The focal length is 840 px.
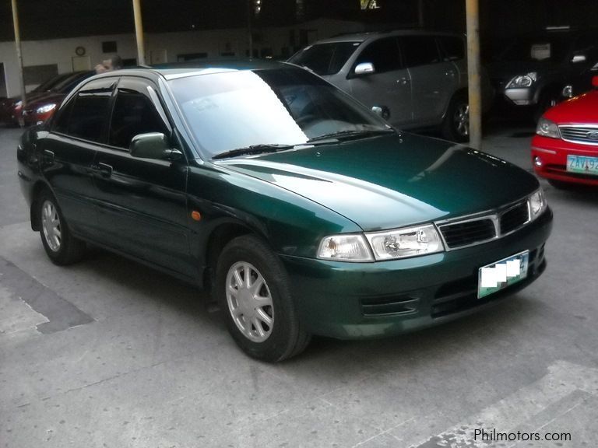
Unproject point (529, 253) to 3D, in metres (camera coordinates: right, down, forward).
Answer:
(1.21, 0.16, 4.43)

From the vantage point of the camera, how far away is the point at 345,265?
384cm

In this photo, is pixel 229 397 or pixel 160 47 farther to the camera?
pixel 160 47

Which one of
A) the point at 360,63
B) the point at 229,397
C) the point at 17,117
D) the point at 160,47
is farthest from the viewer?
the point at 160,47

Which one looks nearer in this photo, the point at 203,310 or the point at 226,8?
the point at 203,310

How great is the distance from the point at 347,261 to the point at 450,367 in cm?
80

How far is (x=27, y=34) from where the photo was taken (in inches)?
1062

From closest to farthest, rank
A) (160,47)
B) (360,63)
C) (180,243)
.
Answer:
(180,243)
(360,63)
(160,47)

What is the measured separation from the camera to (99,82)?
602 centimetres

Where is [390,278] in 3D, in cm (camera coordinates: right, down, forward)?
(41, 25, 383)

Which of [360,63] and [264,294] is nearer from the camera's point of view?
[264,294]

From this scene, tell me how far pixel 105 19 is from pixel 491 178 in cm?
2546

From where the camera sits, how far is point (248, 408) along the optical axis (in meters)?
3.85

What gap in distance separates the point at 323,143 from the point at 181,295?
4.91 ft

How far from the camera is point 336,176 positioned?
14.2ft

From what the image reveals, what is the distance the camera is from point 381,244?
3.87 metres

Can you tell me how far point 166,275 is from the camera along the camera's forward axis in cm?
615

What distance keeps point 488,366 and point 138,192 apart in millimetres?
2319

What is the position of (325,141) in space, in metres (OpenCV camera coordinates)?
(0.16, -0.49, 5.03)

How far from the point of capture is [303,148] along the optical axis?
4.88 meters

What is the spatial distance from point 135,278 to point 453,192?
284 cm

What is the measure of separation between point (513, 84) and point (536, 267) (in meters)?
8.57

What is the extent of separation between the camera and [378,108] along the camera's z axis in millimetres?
5957
